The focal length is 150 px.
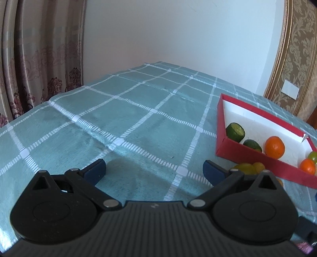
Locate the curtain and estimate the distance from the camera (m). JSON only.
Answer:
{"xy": [40, 59], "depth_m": 0.510}

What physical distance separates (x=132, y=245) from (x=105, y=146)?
156 mm

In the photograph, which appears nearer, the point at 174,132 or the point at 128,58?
the point at 174,132

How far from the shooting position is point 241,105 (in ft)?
1.04

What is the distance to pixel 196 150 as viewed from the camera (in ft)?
0.67

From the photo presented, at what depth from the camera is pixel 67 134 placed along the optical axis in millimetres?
186

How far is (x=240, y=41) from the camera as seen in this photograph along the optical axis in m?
0.67

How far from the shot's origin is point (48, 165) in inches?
5.44

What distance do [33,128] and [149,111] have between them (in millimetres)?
210

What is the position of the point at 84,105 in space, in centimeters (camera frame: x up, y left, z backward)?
(3.6, 13.0, -25.4)

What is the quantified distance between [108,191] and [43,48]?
0.87 m

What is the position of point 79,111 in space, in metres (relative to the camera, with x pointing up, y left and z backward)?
(0.024, 0.132, -0.236)

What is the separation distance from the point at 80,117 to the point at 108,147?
0.08 m

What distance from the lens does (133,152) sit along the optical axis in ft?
0.60

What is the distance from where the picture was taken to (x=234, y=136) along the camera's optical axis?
20.0 cm

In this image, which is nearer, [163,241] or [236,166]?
[163,241]

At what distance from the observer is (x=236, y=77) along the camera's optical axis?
2.596 ft

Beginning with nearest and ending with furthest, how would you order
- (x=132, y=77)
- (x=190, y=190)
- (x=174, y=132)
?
1. (x=190, y=190)
2. (x=174, y=132)
3. (x=132, y=77)
